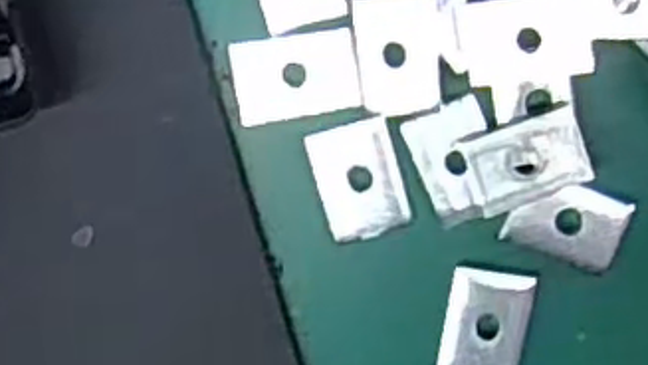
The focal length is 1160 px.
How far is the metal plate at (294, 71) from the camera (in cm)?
27.3
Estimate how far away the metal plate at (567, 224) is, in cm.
28.0
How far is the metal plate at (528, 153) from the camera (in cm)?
27.6
